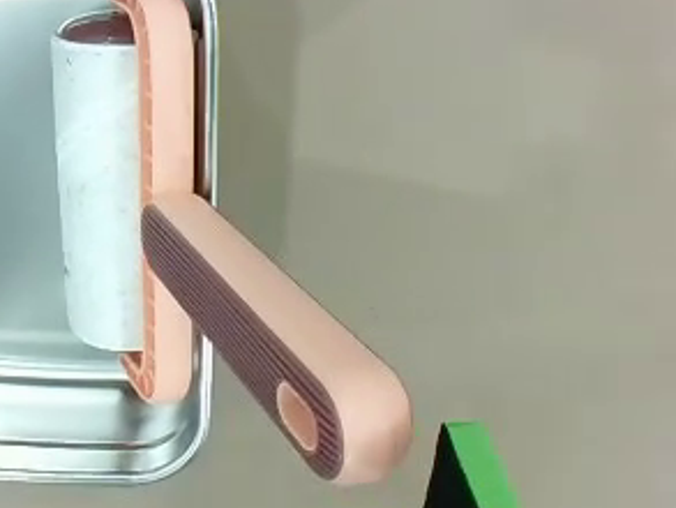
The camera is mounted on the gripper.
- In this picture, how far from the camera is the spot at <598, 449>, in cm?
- 37.1 cm
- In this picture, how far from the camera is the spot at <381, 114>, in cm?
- 29.2 cm
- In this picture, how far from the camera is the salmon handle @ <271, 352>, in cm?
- 16.8 cm
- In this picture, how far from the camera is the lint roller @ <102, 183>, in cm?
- 24.1 cm
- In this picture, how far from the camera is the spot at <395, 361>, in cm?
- 33.5 cm
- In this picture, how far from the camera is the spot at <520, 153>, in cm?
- 30.5 cm
